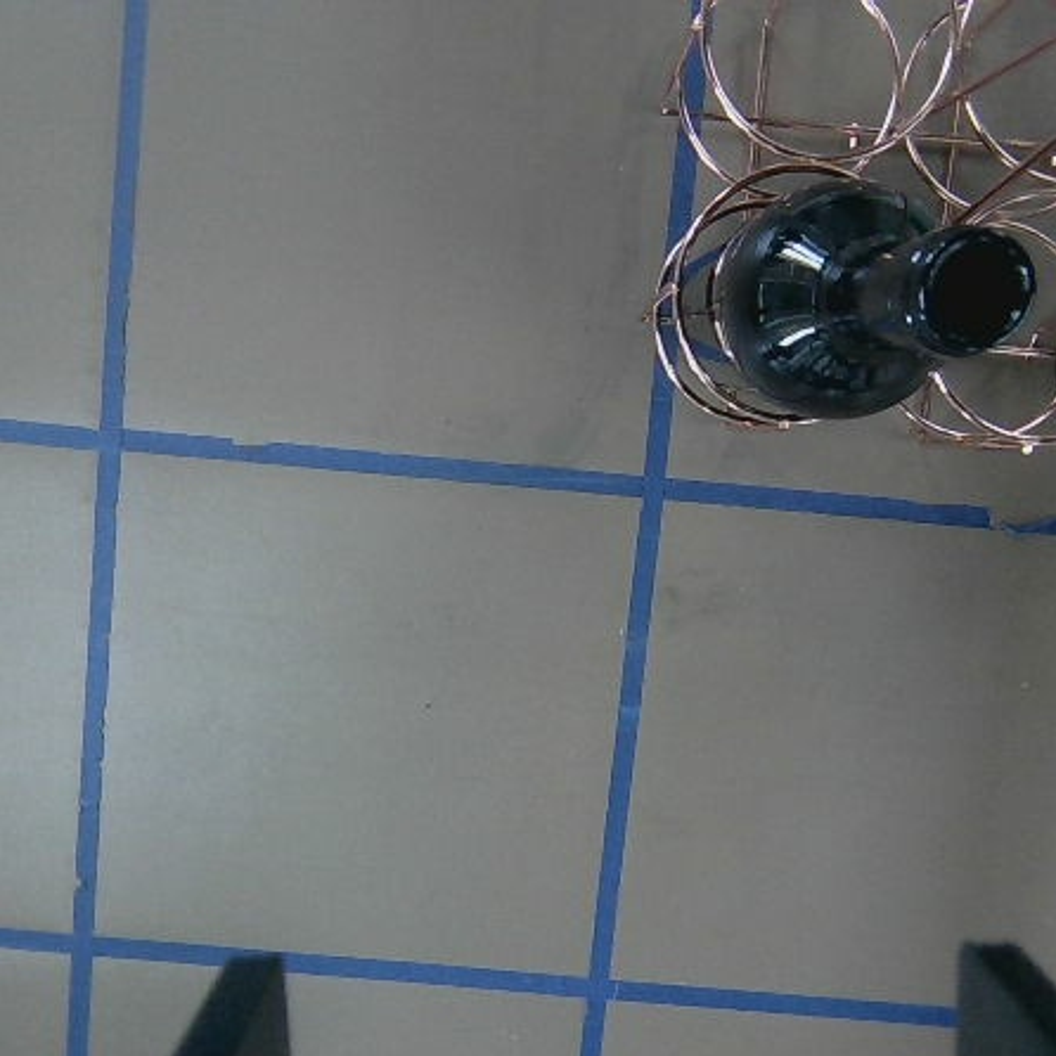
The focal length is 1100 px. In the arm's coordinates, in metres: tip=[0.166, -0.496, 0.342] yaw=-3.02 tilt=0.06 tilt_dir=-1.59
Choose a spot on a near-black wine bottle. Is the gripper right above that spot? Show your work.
Near-black wine bottle: pixel (841, 290)
Spot straight below the gripper: (555, 656)
Error right in the picture ≈ 0.075 m
Error up in the picture ≈ 0.124 m
Picture right, in the arm's axes = (cos(yaw), sin(yaw)) = (cos(-3.02), sin(-3.02)) = (-0.993, -0.121)
Picture up, in the arm's axes = (-sin(yaw), cos(yaw)) = (0.121, -0.993)
Move = error right × picture right + error up × picture up = 0.075 × (-0.993, -0.121) + 0.124 × (0.121, -0.993) = (-0.059, -0.132) m
Goal = tip + move = (0.166, -0.496) + (-0.059, -0.132) = (0.107, -0.628) m
Length of the move = √((-0.059)² + (-0.132)²) = 0.145 m
Lined up (within 0.02 m)? 0.145 ≥ 0.02, so no
